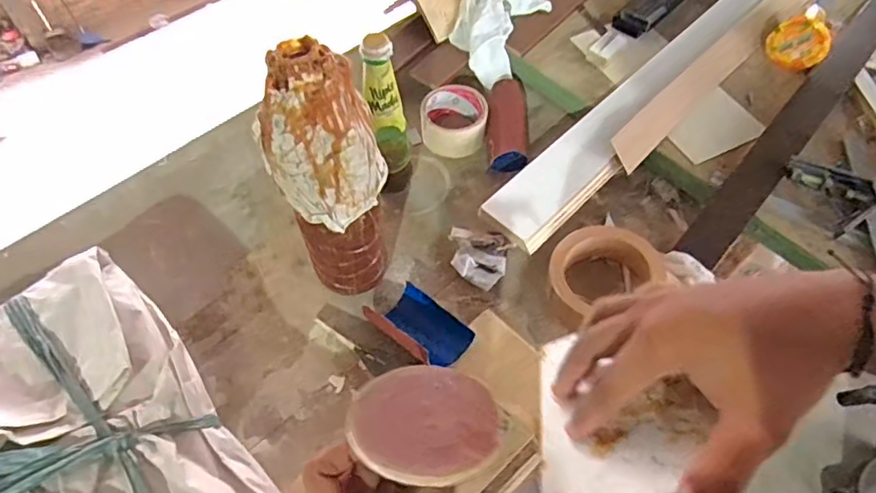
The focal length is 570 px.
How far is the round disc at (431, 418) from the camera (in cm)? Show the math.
Opposite edges: (346, 425), (500, 425)
True size ≈ 8.6 cm
Apparent size = 500 - 346 = 154 px
Depth = focal length · true size / apparent size = 570 · 8.6 / 154 = 31.8 cm
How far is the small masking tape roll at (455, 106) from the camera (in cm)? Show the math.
Opposite edges: (454, 84), (454, 158)
True size ≈ 10.0 cm
Apparent size = 158 - 84 = 74 px
Depth = focal length · true size / apparent size = 570 · 10.0 / 74 = 77.0 cm
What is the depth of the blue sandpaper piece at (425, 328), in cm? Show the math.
Opposite edges: (375, 289), (461, 356)
True size ≈ 11.4 cm
Apparent size = √((461 - 375)² + (356 - 289)²) = 109 px
Depth = focal length · true size / apparent size = 570 · 11.4 / 109 = 59.6 cm
